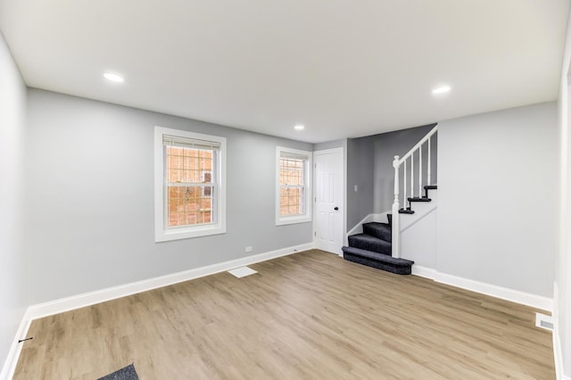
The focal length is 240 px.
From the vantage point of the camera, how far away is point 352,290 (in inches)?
134

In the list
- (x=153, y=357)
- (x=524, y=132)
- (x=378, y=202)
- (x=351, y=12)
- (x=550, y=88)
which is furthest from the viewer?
(x=378, y=202)

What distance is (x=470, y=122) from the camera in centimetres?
346

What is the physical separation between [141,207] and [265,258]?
2368 millimetres

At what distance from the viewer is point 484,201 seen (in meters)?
3.32

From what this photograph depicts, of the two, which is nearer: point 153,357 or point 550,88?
point 153,357

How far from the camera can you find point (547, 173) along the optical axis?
2.91 metres

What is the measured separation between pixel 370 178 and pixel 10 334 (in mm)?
5777

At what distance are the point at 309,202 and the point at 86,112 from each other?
4.19 meters

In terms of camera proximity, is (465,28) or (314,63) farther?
(314,63)

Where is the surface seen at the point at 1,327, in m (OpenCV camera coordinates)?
(-1.99, 0.97, 1.72)

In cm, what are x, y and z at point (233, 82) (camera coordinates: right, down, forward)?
(-52, -107, 243)

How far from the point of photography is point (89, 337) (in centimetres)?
229

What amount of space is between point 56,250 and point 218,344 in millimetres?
2130

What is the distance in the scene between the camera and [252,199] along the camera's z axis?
4566 millimetres

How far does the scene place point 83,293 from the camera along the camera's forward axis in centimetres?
287

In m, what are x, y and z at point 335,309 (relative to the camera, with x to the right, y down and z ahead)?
(0.58, 1.40, 2.86)

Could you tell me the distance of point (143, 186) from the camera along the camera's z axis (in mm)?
3309

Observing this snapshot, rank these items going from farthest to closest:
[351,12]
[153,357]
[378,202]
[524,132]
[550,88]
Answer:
[378,202], [524,132], [550,88], [153,357], [351,12]

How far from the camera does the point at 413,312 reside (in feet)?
9.22

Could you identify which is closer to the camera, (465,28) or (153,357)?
(465,28)

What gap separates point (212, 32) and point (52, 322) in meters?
3.22

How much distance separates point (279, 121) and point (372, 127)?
162 cm
